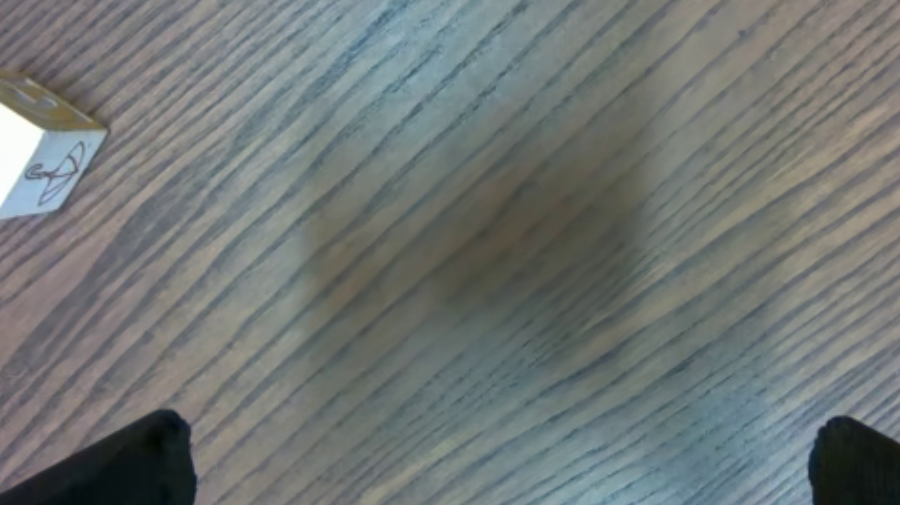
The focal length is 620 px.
How far ahead along the tool axis is the block from the TCP in cm?
Answer:
about 8.2 cm
Give the two-axis move, ignoring depth, that centers the gripper on the block. Answer in cm.
Answer:
13.4 cm to the left, 2.3 cm up
